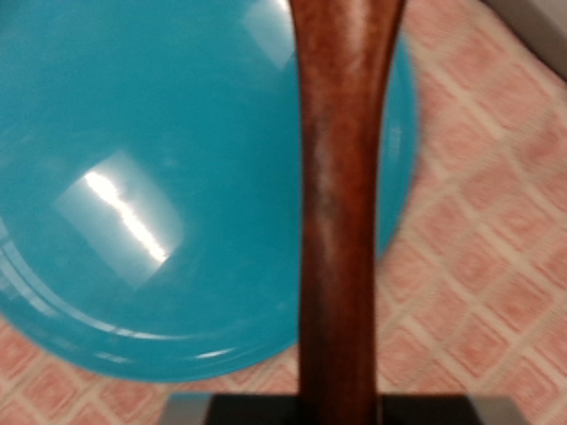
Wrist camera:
The camera is separated from the spot at x=38, y=301 by 20.7 cm.
The range from the camera to the spot at x=466, y=312 is 20.1 cm.
In this image, the depth of the spot at x=116, y=239 is roughly 20.6 cm.
From the lens, the spot at x=158, y=317 is about 20.5 cm away.
